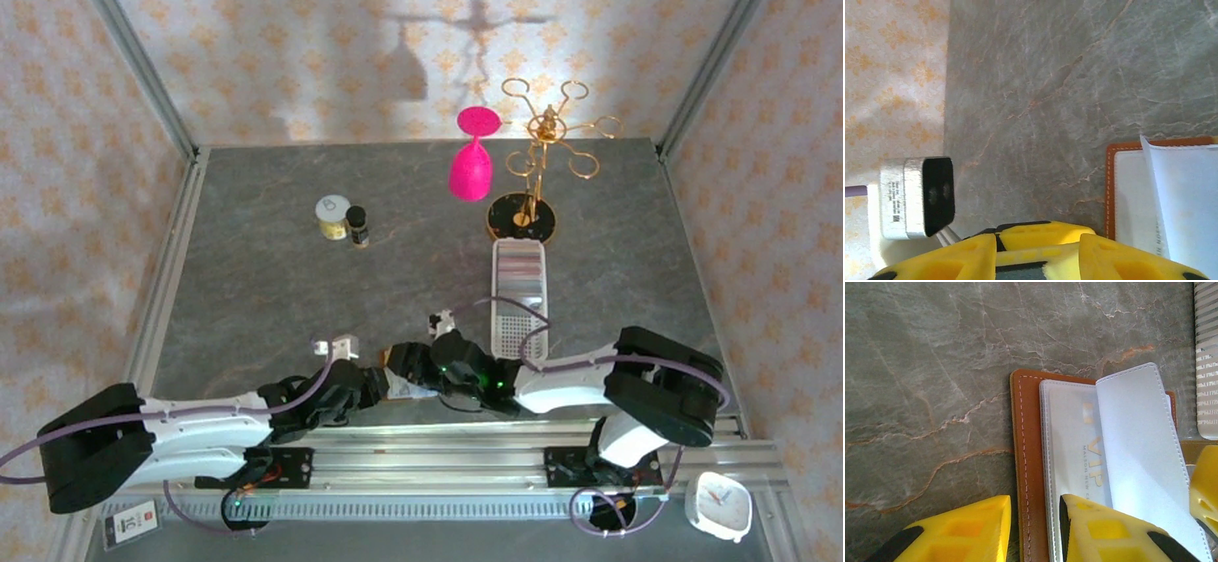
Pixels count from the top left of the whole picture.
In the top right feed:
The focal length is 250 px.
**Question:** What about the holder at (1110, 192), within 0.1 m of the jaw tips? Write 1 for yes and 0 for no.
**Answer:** 1

